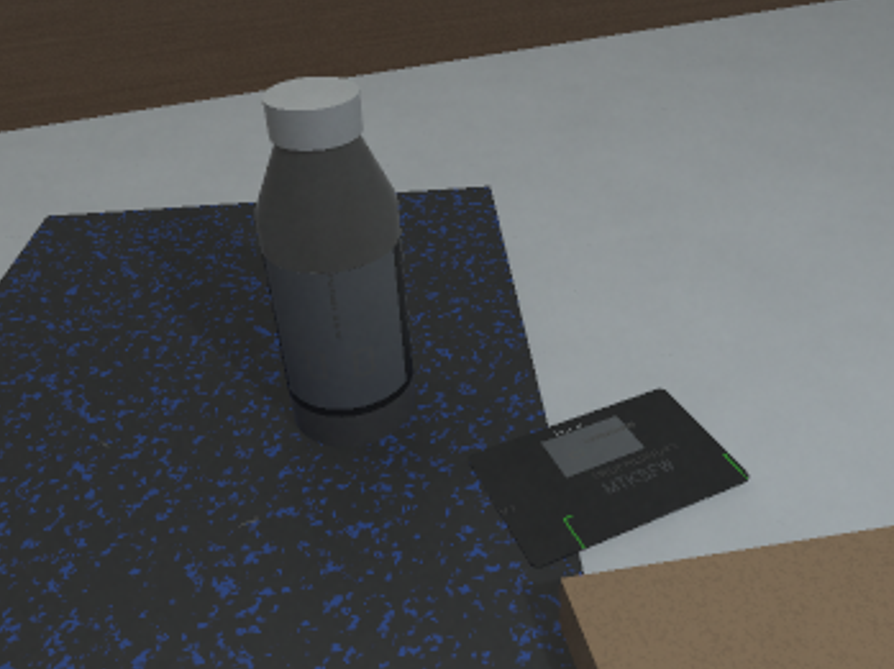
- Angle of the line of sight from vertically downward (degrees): 53
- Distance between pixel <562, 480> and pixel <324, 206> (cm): 13
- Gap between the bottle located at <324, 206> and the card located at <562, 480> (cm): 3
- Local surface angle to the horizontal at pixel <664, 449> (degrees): 0
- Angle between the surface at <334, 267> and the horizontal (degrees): 89
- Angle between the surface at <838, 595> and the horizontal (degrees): 8
